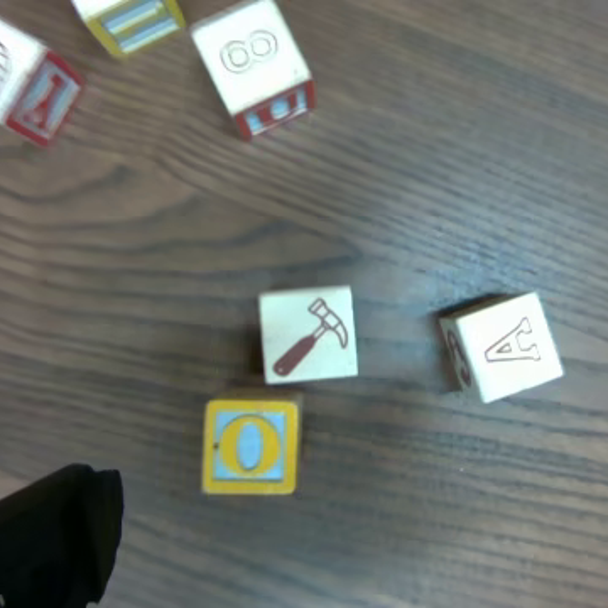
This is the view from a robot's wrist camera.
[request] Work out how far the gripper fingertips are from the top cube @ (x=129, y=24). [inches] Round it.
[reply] 7 in
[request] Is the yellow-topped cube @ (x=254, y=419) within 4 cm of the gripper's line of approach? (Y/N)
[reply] N
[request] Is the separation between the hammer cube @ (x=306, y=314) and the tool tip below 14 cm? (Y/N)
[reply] Y
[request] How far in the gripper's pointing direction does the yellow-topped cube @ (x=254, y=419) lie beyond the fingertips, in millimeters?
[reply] 72 mm
